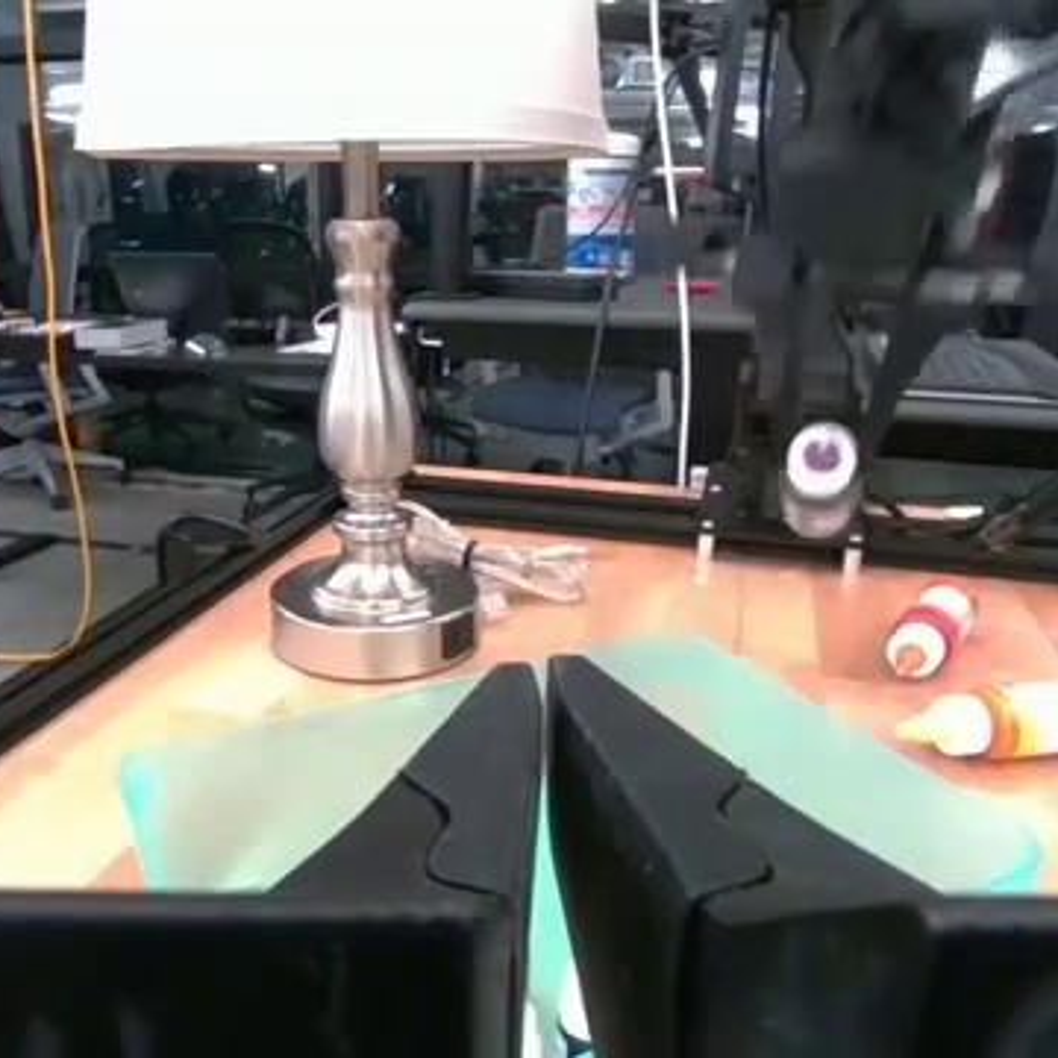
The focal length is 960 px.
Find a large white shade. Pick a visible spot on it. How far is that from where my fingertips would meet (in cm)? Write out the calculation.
Where the fingertips would meet: at (546, 705), depth ≈ 11.0 cm
Large white shade: at (224, 77), depth ≈ 47.1 cm
Forward = object depth - fingertip depth = 47.1 - 11.0 = 36.1 cm
Right of the fingertips ≈ -12.6 cm
Down from the fingertips ≈ -24.9 cm
Distance = √(forward² + right² + down²) = √(36.1² + (-12.6)² + (-24.9)²) = 45.6 cm
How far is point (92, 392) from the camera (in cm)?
312.8
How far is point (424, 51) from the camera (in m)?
0.467
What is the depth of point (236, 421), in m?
3.064
